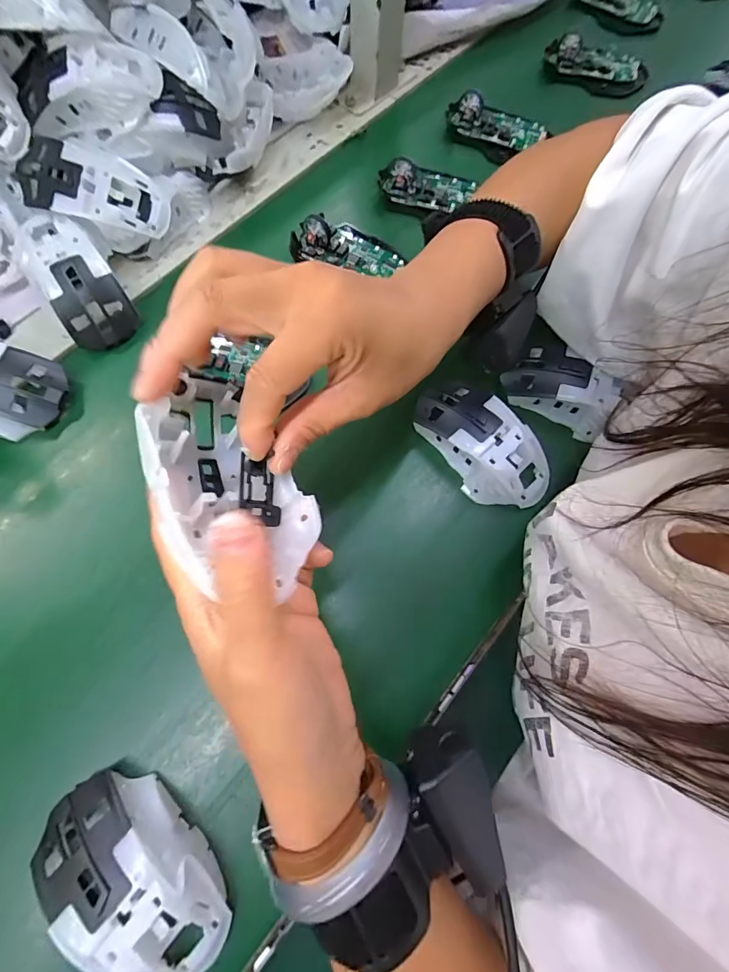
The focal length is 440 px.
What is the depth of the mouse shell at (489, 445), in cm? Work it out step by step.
Edges: (440, 385), (533, 506)
Actual span ≈ 11.5 cm
Apparent span = √((533 - 440)² + (506 - 385)²) = 153 px
Distance = focal length × actual span / apparent span = 440 × 11.5 / 153 = 33.1 cm
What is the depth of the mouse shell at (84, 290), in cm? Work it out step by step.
Edges: (32, 216), (123, 344)
Actual span ≈ 12.9 cm
Apparent span = √((123 - 32)² + (344 - 216)²) = 157 px
Distance = focal length × actual span / apparent span = 440 × 12.9 / 157 = 36.2 cm
